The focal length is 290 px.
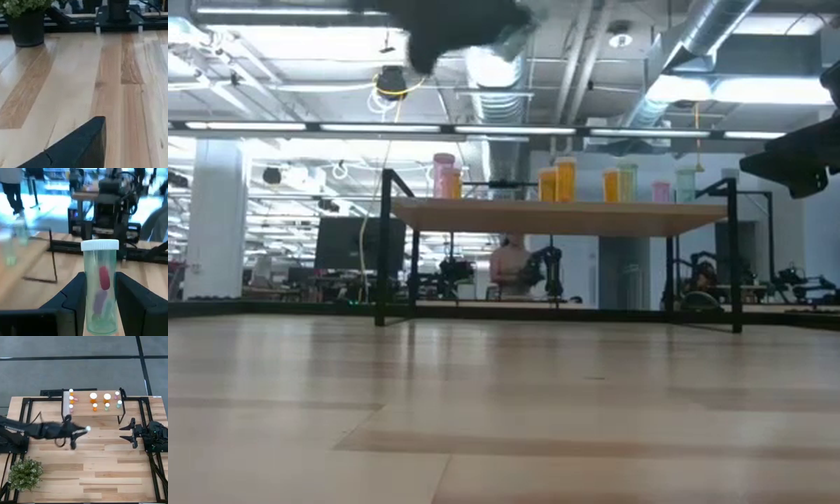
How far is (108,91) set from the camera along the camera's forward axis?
465 millimetres

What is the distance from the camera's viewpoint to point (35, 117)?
421 mm

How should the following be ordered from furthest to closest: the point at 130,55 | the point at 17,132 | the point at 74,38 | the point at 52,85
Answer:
1. the point at 74,38
2. the point at 130,55
3. the point at 52,85
4. the point at 17,132

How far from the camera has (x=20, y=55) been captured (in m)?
0.64

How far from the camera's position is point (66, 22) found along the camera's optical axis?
76.3 cm

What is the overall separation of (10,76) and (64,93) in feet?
0.43

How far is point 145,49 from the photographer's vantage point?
0.60 m

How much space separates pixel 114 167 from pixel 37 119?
0.14 meters

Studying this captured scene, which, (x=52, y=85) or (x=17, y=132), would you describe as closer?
(x=17, y=132)

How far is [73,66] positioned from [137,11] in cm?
30.3

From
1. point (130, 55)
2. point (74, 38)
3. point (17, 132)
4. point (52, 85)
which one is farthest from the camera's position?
point (74, 38)

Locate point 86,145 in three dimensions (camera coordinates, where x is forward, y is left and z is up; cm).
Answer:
(8.0, -0.1, -1.7)

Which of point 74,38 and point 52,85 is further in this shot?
point 74,38

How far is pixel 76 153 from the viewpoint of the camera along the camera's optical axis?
0.247ft

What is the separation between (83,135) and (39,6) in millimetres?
543

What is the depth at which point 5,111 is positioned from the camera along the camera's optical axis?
0.44m

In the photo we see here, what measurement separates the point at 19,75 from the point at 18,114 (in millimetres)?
134

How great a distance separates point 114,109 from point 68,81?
124 mm

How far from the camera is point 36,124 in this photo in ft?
1.33

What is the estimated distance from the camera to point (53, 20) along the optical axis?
2.527ft

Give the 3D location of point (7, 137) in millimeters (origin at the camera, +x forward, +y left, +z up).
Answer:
(385, 94, -68)

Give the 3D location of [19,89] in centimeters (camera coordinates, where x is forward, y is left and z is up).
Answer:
(49.9, 10.3, -0.8)
